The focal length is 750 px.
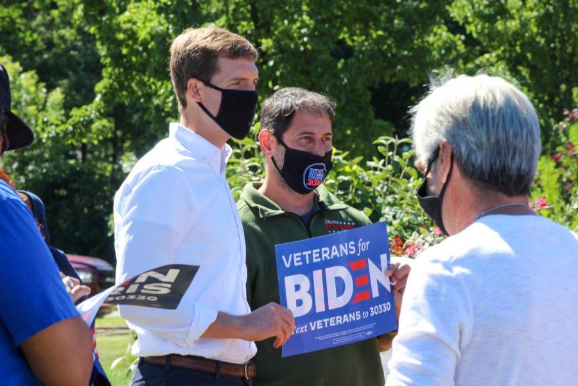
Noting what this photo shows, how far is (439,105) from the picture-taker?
203cm

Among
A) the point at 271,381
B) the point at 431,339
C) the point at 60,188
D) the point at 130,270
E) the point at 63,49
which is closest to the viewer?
the point at 431,339

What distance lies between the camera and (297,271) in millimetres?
2969

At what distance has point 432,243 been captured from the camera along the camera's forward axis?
5113mm

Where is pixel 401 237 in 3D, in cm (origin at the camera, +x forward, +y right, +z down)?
(535, 80, 31)

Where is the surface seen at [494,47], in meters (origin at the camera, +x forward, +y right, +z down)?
(13.85, 3.79, -2.68)

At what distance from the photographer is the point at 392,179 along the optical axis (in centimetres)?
594

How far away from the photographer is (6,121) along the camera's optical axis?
2168 millimetres

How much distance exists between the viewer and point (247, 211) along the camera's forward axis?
134 inches

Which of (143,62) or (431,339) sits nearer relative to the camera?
(431,339)

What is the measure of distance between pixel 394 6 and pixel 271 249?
11.0 metres

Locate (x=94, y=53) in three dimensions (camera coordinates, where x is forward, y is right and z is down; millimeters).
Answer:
(26094, -6742, -4848)

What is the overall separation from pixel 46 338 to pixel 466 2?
42.0 feet

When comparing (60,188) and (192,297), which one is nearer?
(192,297)

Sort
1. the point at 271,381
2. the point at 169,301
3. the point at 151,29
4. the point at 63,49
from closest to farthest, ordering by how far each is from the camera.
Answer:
1. the point at 169,301
2. the point at 271,381
3. the point at 151,29
4. the point at 63,49

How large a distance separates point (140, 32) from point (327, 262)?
9.73m

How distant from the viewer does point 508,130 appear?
1940 mm

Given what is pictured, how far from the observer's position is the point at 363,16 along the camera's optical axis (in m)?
12.9

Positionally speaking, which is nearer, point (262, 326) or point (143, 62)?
point (262, 326)

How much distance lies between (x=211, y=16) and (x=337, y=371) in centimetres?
1026

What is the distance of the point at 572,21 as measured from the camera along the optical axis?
13438 millimetres

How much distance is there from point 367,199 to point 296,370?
2.52 metres

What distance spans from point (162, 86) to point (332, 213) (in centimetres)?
926
